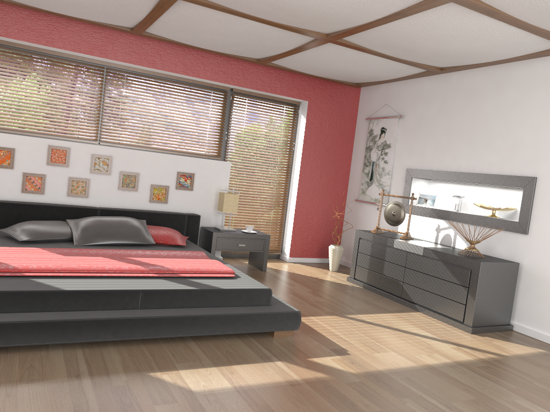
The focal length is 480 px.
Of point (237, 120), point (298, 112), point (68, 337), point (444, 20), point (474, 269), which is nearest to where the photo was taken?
point (68, 337)

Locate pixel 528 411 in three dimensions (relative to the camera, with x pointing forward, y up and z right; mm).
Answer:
(2615, -1128, 1393)

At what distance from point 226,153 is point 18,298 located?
3.53m

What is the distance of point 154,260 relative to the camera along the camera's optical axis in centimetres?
362

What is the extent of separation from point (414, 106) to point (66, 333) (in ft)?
14.5

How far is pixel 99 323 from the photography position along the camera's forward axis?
272cm

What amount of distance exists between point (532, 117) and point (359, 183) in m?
2.46

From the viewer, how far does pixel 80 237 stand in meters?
4.16

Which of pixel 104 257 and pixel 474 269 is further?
pixel 474 269

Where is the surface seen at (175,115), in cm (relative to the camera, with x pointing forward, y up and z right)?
(558, 107, -117)

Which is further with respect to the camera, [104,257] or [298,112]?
[298,112]

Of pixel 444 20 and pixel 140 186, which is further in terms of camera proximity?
pixel 140 186

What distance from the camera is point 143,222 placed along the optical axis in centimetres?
469

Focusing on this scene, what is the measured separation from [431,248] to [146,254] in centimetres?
260

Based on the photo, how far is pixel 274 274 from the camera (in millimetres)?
5346

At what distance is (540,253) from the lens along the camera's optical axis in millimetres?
4087

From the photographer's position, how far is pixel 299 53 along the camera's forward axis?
483 cm

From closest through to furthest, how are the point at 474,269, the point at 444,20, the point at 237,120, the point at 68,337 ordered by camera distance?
1. the point at 68,337
2. the point at 444,20
3. the point at 474,269
4. the point at 237,120

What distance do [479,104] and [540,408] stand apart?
304 centimetres

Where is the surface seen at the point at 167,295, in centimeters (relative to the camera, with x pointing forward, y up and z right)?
(304, -57, -69)

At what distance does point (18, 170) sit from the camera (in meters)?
4.60

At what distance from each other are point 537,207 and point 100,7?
4.09 m

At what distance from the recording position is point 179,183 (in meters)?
5.34
